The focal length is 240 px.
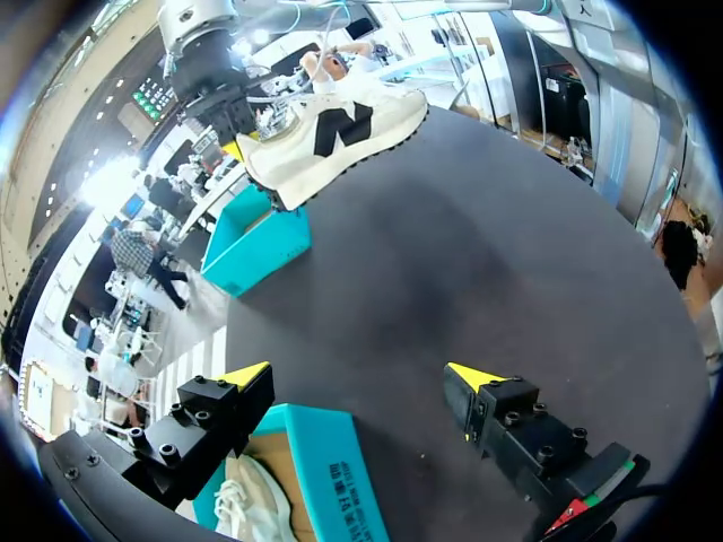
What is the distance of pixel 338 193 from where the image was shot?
0.69 metres

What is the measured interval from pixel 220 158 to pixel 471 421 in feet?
19.55

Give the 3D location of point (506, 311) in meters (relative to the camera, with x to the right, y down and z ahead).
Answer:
(0.219, 0.051, 0.305)

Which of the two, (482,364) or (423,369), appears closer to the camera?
(482,364)

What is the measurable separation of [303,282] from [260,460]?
0.41 m

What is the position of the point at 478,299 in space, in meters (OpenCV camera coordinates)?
(0.184, 0.036, 0.337)

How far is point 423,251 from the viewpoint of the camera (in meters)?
0.43

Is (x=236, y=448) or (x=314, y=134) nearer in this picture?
(x=236, y=448)

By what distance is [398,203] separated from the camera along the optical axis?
53.7 centimetres

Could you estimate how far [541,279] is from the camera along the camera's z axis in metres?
0.30

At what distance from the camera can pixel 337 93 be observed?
0.25 m

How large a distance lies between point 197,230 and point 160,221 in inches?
188.25

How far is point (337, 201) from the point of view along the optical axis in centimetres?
66.2

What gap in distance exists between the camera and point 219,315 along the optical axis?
7.023 ft

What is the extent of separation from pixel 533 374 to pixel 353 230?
1.548 ft

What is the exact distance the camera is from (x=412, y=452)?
26.0cm

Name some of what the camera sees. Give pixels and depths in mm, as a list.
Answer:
- shoe (339, 130): 254 mm

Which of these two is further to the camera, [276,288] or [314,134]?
[276,288]
